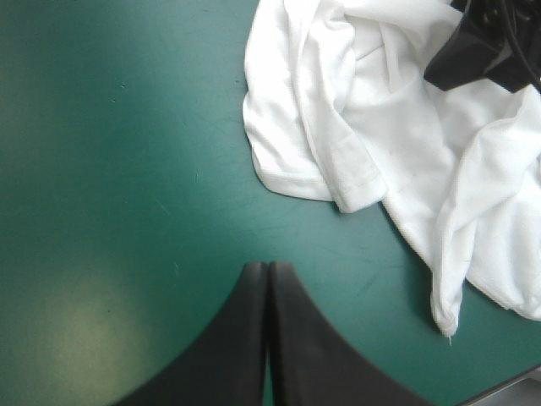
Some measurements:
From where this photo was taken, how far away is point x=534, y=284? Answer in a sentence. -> Relative to the camera, point x=534, y=284 sits at a depth of 12.1 inches.
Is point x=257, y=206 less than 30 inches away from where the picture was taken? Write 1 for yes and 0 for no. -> 1
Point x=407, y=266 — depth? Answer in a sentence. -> The distance from the camera to point x=407, y=266 is 12.5 inches.
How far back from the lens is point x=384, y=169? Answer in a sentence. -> Looking through the camera, point x=384, y=169 is about 12.8 inches away.
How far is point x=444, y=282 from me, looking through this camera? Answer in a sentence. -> Point x=444, y=282 sits 11.7 inches from the camera.
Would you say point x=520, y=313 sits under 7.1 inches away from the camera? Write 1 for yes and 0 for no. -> 0
